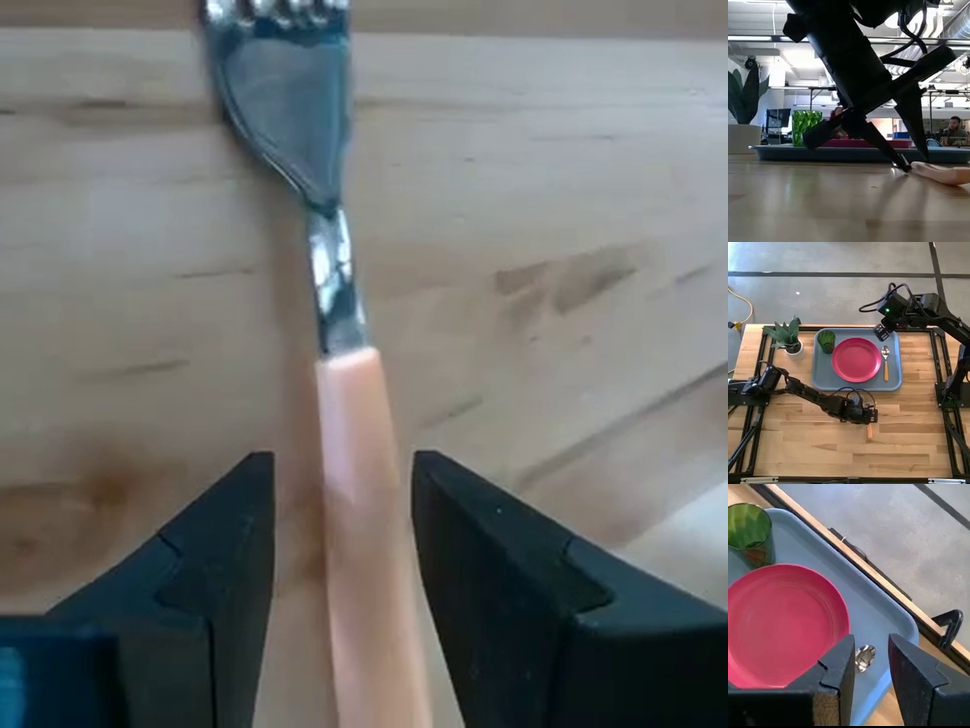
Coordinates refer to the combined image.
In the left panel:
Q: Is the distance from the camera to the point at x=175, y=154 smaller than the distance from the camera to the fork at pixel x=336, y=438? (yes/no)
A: Yes.
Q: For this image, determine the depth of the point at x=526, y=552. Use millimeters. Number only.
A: 73
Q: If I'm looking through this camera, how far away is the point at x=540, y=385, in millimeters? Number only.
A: 158
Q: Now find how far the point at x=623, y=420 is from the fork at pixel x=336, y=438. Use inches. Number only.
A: 4.1
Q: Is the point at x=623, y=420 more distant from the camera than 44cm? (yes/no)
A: No.
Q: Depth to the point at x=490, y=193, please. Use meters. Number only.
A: 0.132
